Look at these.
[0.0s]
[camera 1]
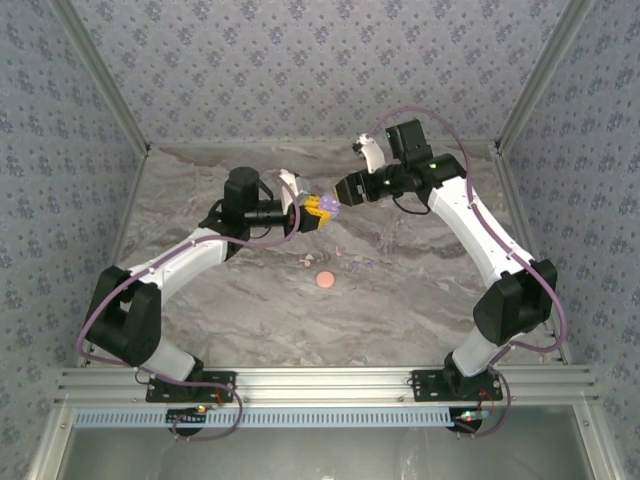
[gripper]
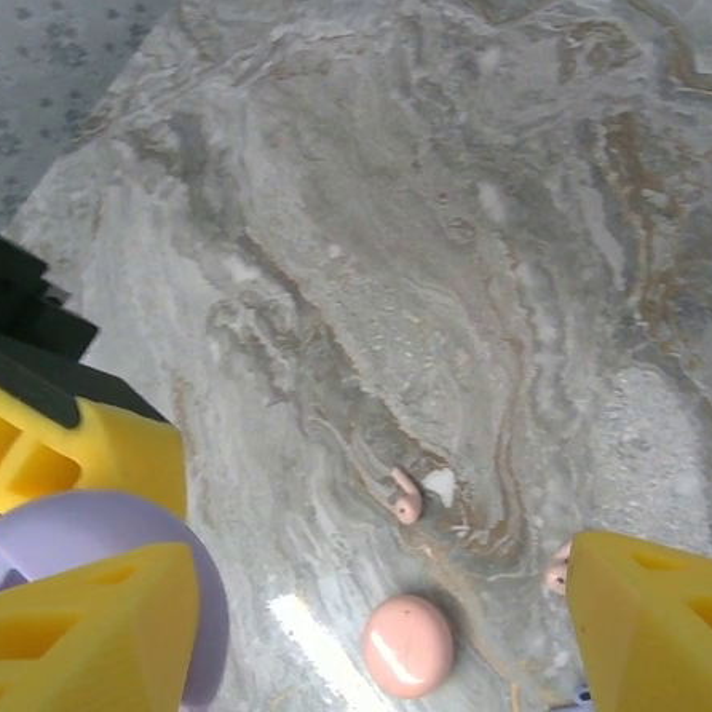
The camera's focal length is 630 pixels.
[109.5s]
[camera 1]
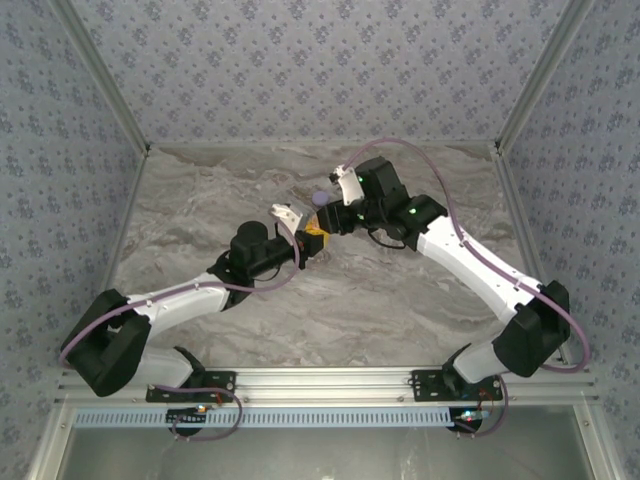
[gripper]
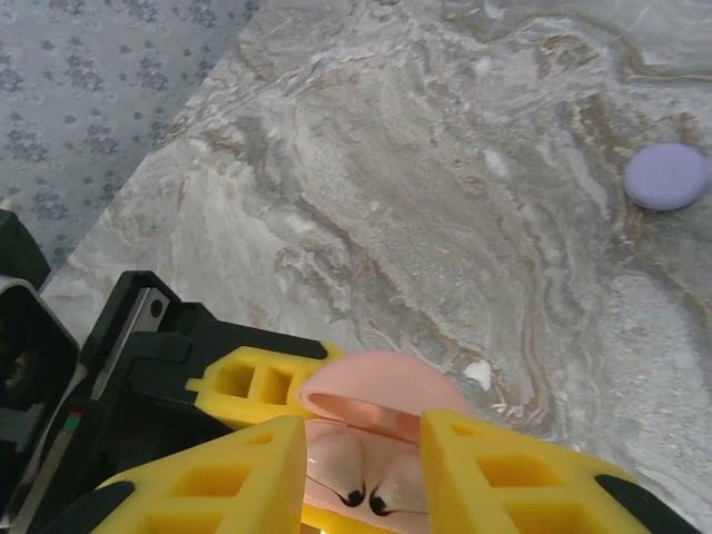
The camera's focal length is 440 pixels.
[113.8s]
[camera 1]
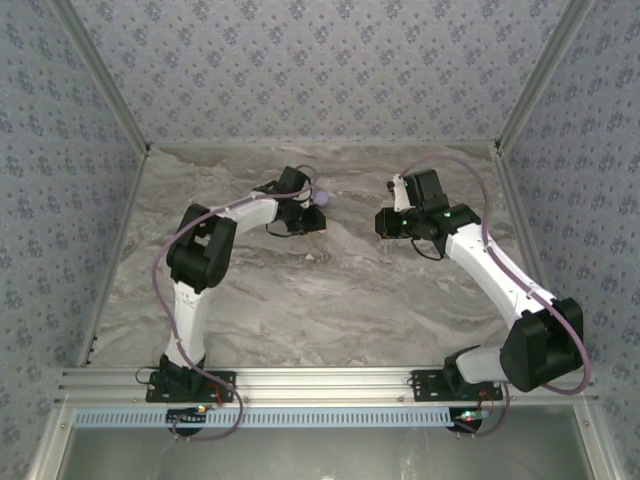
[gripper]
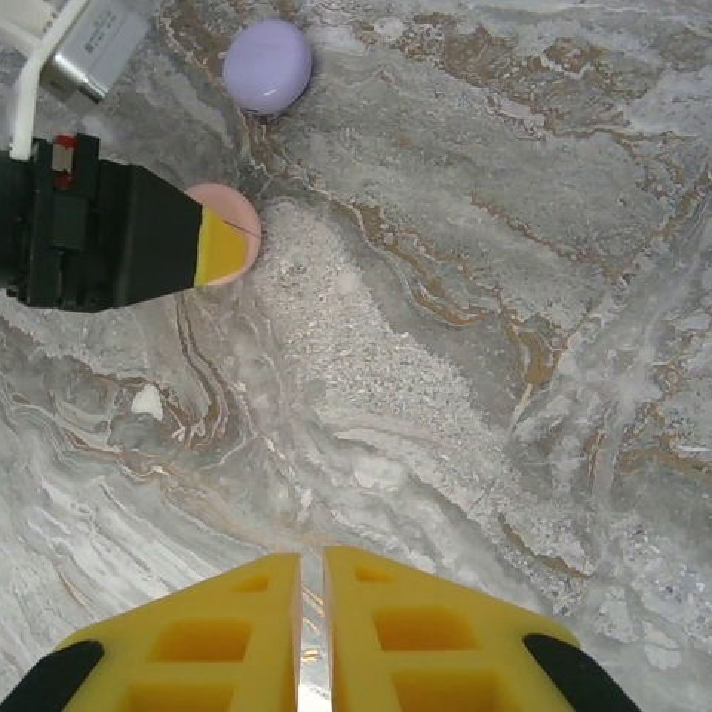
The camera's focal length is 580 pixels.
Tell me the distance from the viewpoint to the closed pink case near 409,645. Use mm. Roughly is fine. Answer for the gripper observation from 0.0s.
318 millimetres
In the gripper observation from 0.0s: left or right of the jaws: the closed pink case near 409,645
right
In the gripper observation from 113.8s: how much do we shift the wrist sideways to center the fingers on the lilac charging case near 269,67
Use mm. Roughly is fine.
left: 21 millimetres
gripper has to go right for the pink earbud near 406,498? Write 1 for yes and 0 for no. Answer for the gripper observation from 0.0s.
1
